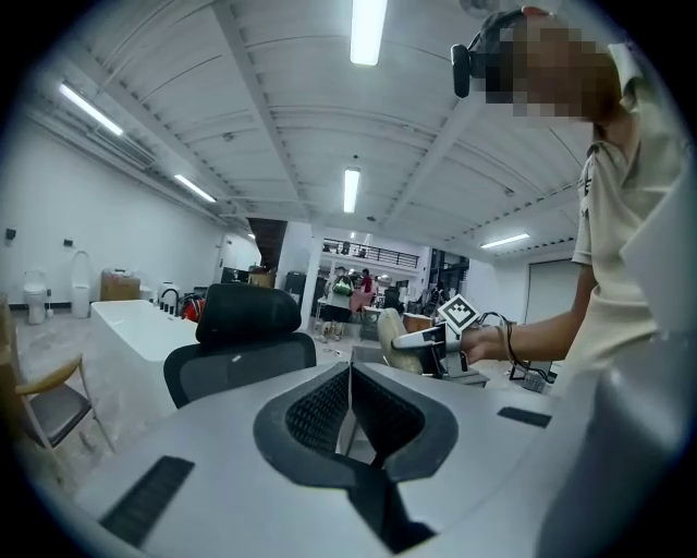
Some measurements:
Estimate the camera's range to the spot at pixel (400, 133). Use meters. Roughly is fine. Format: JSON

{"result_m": 1.48}

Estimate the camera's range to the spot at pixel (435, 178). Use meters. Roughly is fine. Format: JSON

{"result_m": 2.09}

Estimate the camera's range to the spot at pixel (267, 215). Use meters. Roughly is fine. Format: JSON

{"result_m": 4.09}

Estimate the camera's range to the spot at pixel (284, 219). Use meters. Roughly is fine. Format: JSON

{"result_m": 4.10}

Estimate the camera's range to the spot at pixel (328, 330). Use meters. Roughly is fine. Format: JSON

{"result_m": 3.60}

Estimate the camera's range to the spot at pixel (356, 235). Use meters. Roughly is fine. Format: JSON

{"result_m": 5.46}

